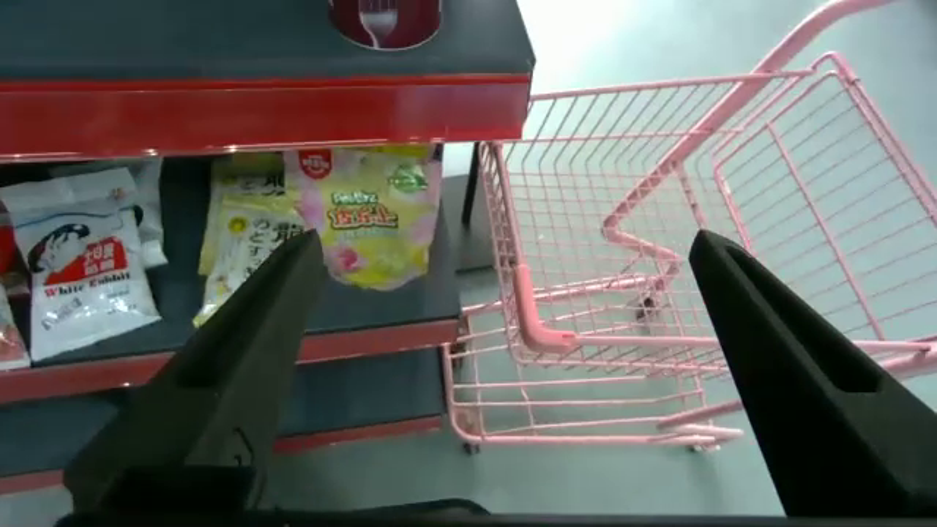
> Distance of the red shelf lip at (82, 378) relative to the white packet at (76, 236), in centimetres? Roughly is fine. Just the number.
17
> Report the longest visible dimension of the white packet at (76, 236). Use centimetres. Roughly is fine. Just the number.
17
